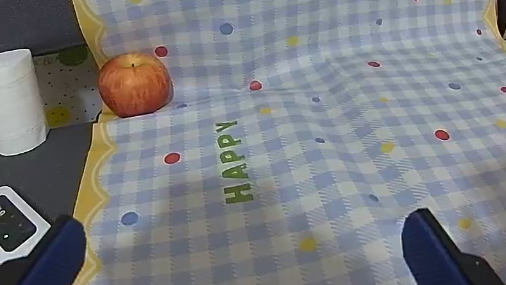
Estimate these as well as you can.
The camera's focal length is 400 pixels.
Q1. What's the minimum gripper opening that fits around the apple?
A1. about 8.1 cm

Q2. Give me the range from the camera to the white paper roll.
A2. about 36.7 cm

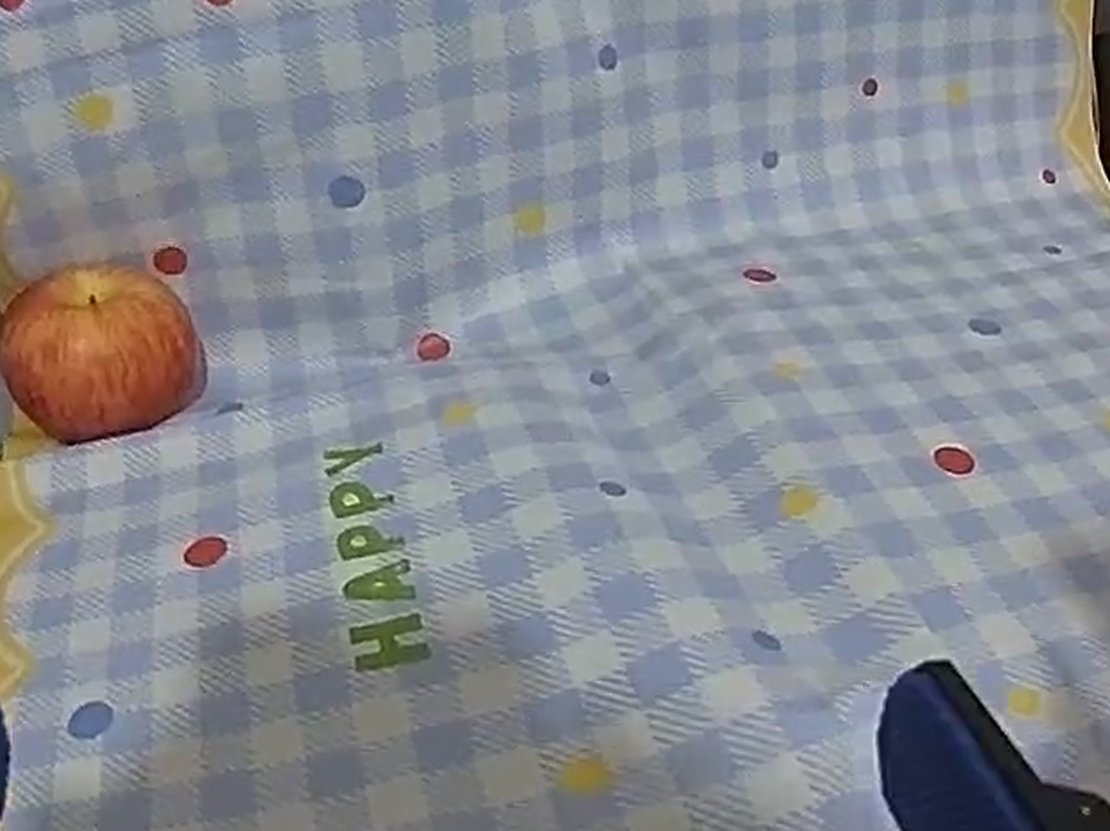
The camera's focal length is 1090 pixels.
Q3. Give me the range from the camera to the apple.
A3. about 41.1 cm

